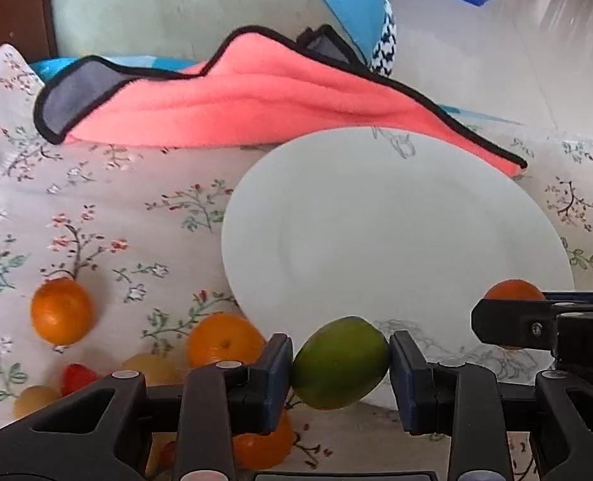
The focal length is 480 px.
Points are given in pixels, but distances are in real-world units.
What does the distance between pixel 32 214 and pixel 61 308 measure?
0.098m

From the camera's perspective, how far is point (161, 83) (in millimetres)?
293

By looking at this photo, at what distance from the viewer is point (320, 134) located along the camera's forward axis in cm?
31.3

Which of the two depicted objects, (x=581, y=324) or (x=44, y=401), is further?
(x=44, y=401)

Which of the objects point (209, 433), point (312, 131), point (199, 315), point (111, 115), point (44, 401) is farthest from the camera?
point (312, 131)

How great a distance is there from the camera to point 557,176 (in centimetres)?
34.6

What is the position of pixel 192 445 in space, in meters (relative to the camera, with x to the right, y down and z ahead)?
(-0.018, 0.034, 0.073)

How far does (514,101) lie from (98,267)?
3.711ft

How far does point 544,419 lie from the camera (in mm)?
80

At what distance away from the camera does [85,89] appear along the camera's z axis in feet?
1.024

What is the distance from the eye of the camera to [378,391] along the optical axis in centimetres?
19.7

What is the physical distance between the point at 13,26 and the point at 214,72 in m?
0.195

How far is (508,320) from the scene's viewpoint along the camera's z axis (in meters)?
0.164

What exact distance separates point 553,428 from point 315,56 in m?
0.302

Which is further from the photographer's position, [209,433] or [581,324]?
[581,324]

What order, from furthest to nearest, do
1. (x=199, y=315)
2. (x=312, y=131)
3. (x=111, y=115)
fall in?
(x=312, y=131)
(x=111, y=115)
(x=199, y=315)

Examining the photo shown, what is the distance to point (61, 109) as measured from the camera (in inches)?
12.37

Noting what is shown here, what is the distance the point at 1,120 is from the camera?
0.299 m

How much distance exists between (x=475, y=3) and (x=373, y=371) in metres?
1.766

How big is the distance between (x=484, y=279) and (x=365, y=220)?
0.257 feet

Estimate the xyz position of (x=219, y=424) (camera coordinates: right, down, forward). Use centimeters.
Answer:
(-1.4, 3.3, 8.0)

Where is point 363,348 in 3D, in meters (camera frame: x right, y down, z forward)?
(0.019, 0.032, 0.137)

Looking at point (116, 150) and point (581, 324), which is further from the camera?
point (116, 150)
